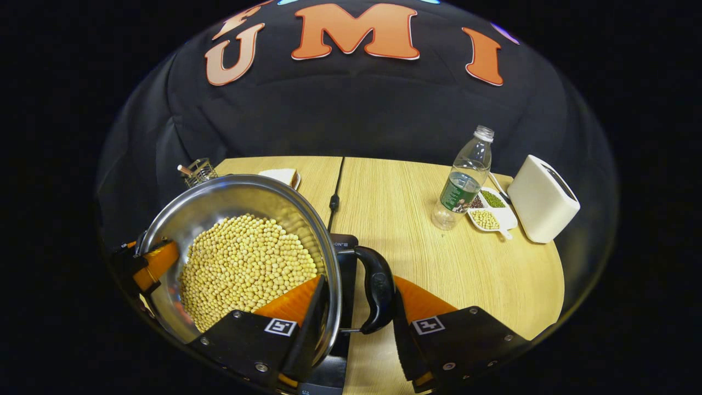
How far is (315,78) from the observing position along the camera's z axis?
1.218 feet

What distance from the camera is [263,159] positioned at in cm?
52.3

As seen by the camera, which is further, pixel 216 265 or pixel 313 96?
pixel 313 96

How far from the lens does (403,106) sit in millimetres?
433

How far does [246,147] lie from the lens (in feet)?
1.794

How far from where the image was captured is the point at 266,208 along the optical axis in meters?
0.209

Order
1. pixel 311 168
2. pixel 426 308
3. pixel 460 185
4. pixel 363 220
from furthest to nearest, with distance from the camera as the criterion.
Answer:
pixel 311 168 > pixel 363 220 > pixel 460 185 > pixel 426 308

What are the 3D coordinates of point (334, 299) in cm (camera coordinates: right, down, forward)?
(-1.1, 7.5, 10.1)

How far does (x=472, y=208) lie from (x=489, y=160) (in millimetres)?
168

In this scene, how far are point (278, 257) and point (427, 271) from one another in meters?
0.226

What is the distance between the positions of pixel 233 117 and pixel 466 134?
806 millimetres

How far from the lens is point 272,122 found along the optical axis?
478 millimetres

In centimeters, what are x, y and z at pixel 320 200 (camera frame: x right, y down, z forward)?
(-6.5, -0.2, 35.9)

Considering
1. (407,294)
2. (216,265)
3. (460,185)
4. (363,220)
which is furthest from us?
(363,220)

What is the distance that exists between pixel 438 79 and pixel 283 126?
0.514 meters

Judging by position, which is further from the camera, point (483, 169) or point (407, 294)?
point (483, 169)

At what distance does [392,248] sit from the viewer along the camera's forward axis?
0.286 m

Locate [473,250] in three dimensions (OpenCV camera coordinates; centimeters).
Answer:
(23.1, 10.6, 26.2)

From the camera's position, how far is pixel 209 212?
0.650 feet

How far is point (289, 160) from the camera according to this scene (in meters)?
0.501

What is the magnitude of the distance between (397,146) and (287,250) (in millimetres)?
499

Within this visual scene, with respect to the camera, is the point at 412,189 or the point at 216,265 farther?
the point at 412,189

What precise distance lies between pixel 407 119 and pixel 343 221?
40.0 cm
